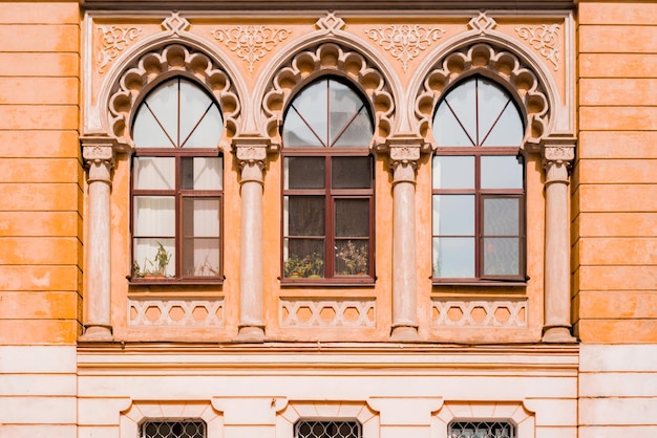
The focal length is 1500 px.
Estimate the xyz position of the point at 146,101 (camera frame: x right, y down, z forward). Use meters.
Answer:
(-2.68, -1.73, 21.97)

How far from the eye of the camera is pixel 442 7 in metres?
21.6

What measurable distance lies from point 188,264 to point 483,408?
468cm

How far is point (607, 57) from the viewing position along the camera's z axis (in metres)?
21.1

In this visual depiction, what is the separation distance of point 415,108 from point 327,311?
125 inches

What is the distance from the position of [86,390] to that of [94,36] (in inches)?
201

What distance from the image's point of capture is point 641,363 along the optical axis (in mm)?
20500

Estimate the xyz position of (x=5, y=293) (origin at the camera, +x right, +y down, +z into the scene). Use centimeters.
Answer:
(-447, 104, 2072)

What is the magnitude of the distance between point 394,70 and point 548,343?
176 inches

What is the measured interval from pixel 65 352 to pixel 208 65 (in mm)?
4616

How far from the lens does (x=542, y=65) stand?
21.5 metres

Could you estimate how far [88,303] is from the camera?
69.3ft

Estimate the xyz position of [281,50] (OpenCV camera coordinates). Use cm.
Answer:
(-67, -243, 2156)

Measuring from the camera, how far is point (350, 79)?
21844 mm

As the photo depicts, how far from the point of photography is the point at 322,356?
68.1ft

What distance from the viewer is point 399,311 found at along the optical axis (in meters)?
21.0

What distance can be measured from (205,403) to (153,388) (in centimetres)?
75

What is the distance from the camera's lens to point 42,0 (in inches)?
839
